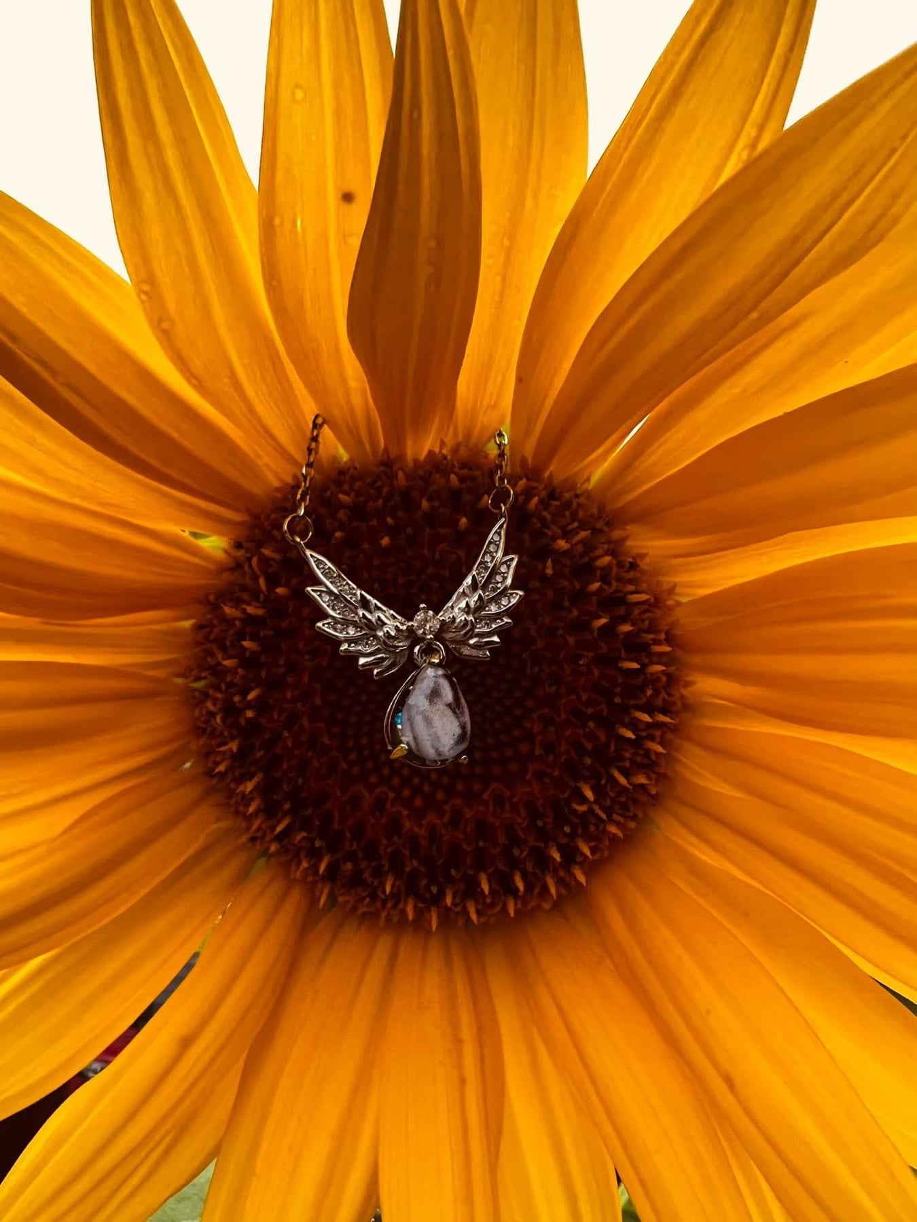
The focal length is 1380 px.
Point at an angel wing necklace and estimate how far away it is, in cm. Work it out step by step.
Position in the image: (418, 638)
Edge pixels: (320, 415), (450, 763)
Span in the image = sqrt((450 - 320)^2 + (763 - 415)^2) = 371 px
Real span: about 5.3 cm
Depth = focal length * real span / span in the image = 1380 * 5.3 / 371 = 19.7 cm
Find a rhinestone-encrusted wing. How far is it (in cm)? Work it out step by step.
Position in the image: (482, 600)
Edge pixels: (461, 656), (505, 519)
Span in the image = sqrt((505 - 461)^2 + (656 - 519)^2) = 144 px
Real span: about 2.1 cm
Depth = focal length * real span / span in the image = 1380 * 2.1 / 144 = 20.1 cm
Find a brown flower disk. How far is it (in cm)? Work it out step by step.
Position in the image: (517, 699)
Edge pixels: (195, 688), (678, 702)
Span in the image = sqrt((678 - 195)^2 + (702 - 688)^2) = 483 px
Real span: about 7.6 cm
Depth = focal length * real span / span in the image = 1380 * 7.6 / 483 = 21.7 cm
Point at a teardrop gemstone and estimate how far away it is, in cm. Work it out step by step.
Position in the image: (429, 719)
Edge pixels: (427, 766), (430, 662)
Span in the image = sqrt((430 - 427)^2 + (766 - 662)^2) = 104 px
Real span: about 1.5 cm
Depth = focal length * real span / span in the image = 1380 * 1.5 / 104 = 19.9 cm
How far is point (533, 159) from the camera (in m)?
0.18
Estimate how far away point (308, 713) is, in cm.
21.4
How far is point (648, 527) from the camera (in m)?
0.21
